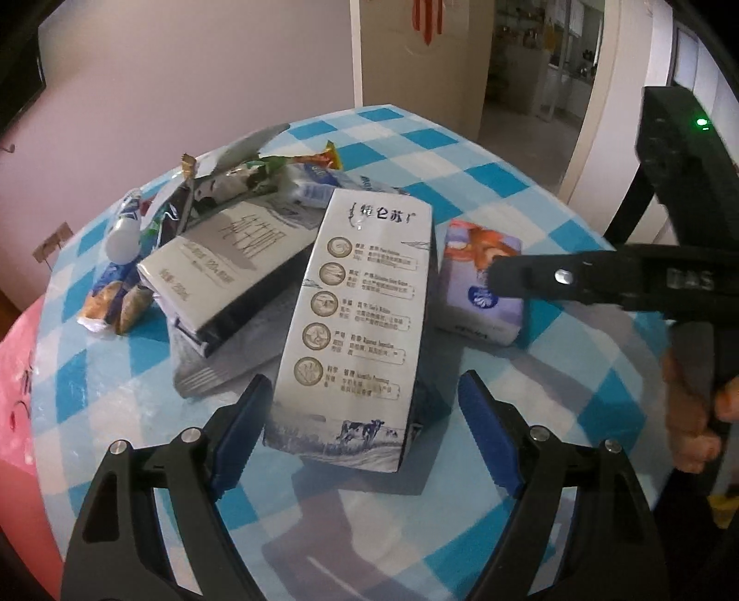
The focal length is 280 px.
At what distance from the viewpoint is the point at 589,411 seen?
0.124 metres

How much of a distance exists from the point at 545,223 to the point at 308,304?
235mm

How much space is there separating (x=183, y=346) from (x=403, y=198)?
144 millimetres

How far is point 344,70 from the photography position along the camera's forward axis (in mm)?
935

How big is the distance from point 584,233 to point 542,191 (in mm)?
71

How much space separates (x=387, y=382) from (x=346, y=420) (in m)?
0.020

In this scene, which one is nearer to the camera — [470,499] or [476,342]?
[470,499]

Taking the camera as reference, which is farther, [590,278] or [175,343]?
[175,343]

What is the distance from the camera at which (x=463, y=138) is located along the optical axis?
12.66 inches

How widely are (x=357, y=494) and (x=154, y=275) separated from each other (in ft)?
0.455

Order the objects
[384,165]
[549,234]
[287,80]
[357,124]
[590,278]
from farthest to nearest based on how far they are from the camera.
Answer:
[287,80], [357,124], [384,165], [549,234], [590,278]

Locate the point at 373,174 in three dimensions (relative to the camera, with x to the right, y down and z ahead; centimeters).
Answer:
(0.8, -12.4, 25.6)

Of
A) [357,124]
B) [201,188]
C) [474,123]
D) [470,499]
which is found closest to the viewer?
[470,499]

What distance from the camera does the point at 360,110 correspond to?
1.253 feet

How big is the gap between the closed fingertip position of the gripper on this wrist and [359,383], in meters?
0.034

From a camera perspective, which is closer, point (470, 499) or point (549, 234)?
point (470, 499)

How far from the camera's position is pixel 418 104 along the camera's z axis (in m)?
1.052

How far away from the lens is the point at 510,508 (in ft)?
0.330

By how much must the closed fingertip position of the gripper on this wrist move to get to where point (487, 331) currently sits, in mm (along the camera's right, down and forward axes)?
(66, -19, 11)

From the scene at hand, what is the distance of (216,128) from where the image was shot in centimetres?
97.2

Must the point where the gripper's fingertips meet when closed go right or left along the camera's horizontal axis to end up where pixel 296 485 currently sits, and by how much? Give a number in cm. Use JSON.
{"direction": "left", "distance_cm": 3.3}

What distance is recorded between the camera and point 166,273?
0.347ft

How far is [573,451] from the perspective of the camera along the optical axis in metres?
0.058

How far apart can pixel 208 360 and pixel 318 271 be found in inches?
3.08

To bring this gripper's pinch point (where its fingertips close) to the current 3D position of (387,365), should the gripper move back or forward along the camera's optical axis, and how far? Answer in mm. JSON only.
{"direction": "back", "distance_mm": 29}

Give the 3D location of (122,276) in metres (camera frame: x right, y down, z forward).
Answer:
(-0.206, -0.022, 0.174)

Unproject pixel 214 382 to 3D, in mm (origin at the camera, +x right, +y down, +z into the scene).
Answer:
(-83, 44, 136)
